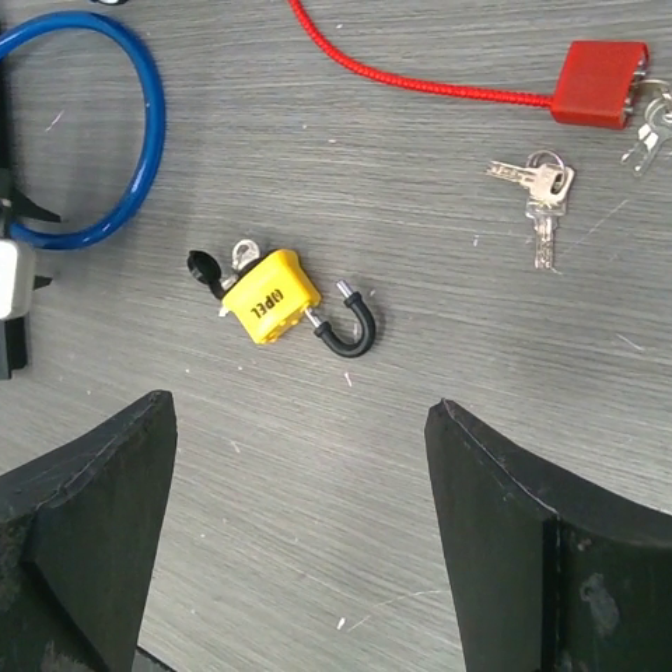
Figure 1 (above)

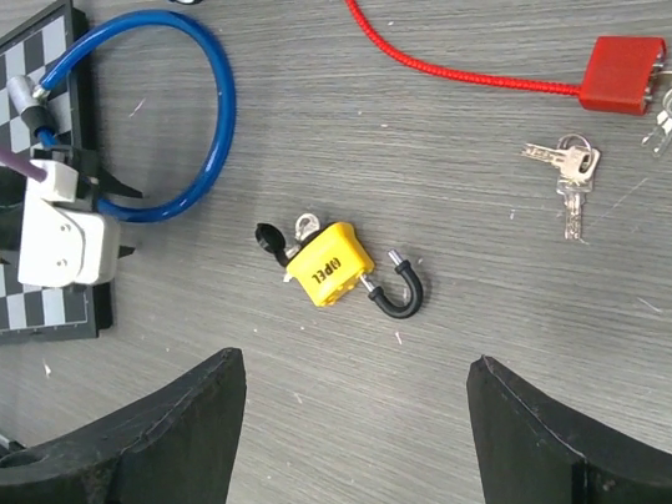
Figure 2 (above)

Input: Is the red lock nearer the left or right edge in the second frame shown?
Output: Right.
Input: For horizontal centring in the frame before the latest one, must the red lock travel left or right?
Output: Left.
